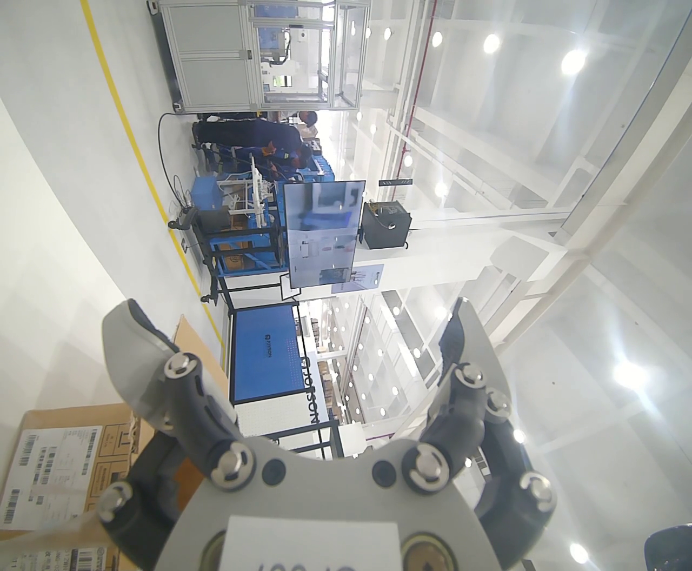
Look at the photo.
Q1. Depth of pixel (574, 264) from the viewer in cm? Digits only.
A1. 519

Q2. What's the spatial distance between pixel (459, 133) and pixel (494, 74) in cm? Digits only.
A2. 143

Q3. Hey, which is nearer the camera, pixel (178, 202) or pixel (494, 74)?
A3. pixel (178, 202)

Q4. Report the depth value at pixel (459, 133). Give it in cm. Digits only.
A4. 678

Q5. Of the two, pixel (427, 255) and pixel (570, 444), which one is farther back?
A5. pixel (570, 444)

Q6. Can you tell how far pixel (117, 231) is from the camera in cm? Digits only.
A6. 149

